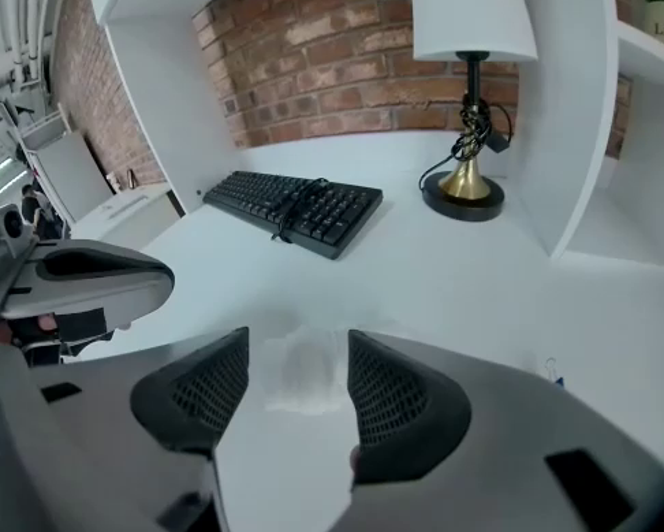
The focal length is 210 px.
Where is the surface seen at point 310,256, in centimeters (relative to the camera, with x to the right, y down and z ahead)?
(-2.8, -1.2, 27.1)

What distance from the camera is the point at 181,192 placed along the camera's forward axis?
0.397 metres

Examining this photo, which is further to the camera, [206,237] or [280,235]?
[206,237]

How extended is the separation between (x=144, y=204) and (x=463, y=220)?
113.5cm

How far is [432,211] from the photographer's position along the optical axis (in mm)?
299

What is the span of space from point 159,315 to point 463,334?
36.3cm

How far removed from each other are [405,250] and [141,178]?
5.630 ft

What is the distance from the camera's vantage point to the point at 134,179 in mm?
1037

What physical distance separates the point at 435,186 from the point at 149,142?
1.900 ft

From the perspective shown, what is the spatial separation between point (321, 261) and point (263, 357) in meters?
0.131

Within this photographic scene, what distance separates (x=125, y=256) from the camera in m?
0.105

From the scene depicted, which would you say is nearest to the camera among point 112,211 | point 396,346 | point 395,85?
point 396,346

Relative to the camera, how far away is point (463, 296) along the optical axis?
201 mm

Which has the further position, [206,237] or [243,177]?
[243,177]

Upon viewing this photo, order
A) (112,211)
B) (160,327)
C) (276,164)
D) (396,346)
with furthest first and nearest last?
(112,211)
(276,164)
(160,327)
(396,346)

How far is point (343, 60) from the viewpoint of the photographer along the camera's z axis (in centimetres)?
32.5

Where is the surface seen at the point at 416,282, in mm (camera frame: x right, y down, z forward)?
(90, 19, 222)

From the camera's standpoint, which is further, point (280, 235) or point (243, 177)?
point (243, 177)

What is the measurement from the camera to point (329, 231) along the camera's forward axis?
0.257 m

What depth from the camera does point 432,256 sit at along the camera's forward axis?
0.793 ft

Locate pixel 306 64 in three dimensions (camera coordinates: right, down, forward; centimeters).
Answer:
(-4.3, -46.7, 34.8)

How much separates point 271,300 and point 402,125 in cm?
45.7

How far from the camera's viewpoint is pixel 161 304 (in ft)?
0.364
